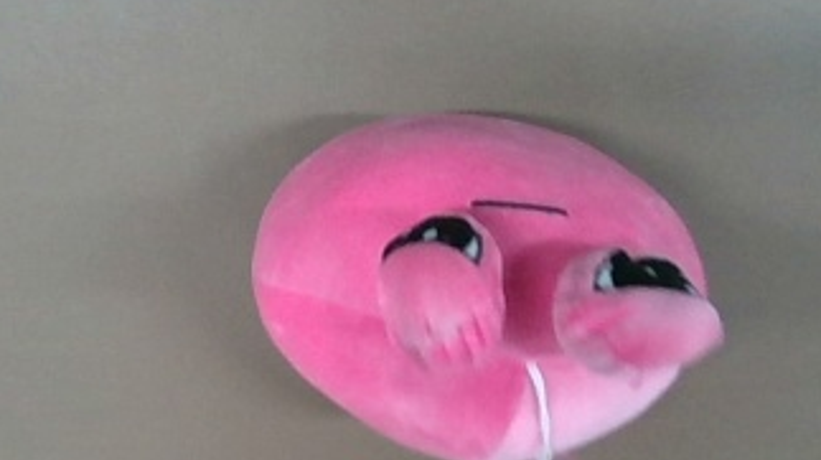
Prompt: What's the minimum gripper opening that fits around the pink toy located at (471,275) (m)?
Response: About 0.162 metres.

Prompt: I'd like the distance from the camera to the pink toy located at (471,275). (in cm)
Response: Maybe 30.3 centimetres.

